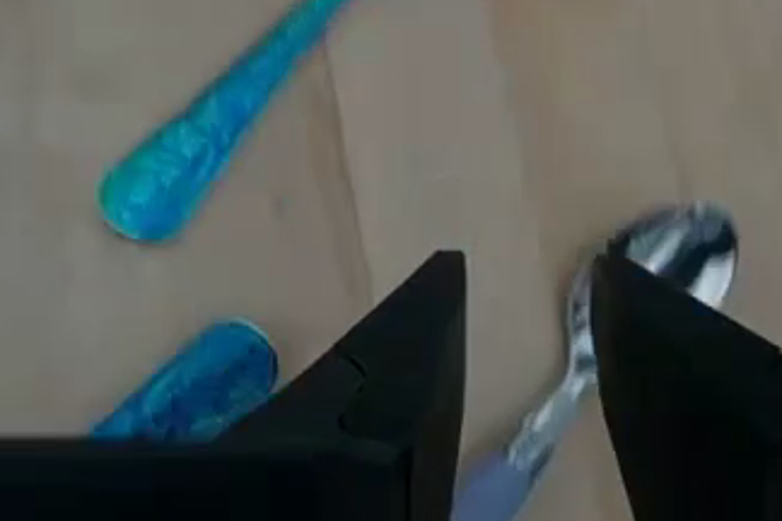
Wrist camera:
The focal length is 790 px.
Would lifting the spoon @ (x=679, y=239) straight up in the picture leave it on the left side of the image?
no
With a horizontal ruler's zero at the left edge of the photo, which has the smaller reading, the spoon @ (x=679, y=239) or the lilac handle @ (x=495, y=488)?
the lilac handle
